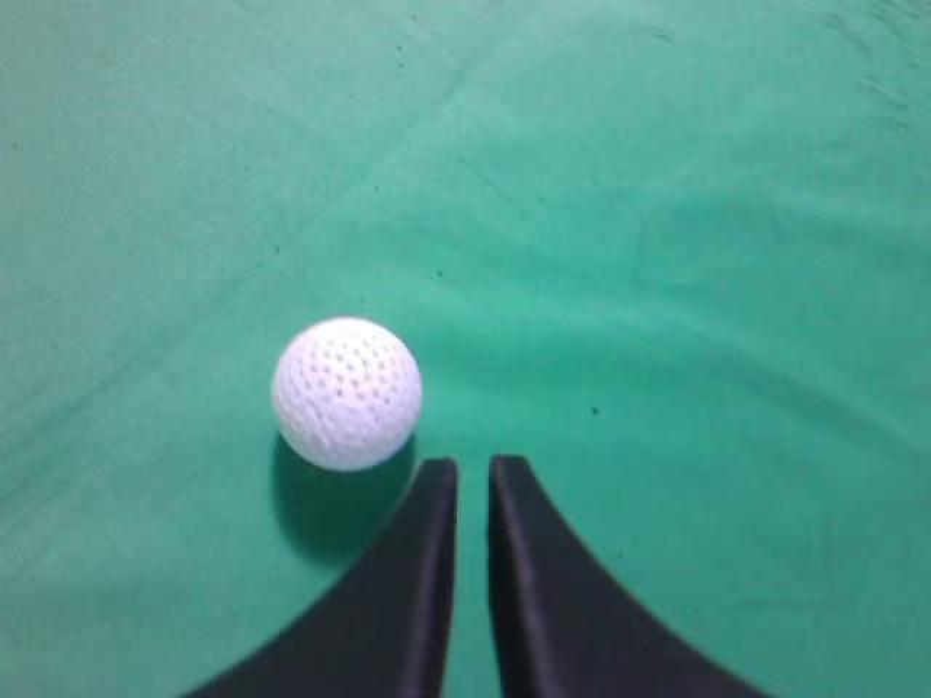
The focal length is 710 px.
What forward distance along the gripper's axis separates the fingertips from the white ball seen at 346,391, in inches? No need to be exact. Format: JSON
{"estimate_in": 2}
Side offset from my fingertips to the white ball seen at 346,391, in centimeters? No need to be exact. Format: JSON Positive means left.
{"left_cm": 3}
